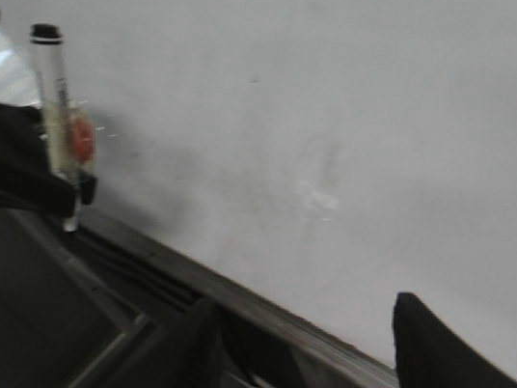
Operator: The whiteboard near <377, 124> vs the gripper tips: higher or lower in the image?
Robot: higher
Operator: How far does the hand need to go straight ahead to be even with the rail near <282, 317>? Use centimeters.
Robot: 17.4
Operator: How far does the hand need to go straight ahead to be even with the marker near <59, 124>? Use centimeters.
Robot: 17.1
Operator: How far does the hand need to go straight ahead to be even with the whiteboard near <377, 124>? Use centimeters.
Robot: 18.2
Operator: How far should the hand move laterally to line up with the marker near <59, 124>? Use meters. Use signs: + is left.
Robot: 0.136
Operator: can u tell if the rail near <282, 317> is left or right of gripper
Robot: left
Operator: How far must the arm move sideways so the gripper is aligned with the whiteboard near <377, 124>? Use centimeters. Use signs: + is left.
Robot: -4.6
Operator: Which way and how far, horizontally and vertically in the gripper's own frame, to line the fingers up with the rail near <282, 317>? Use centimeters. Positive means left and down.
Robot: (1.3, 11.6)
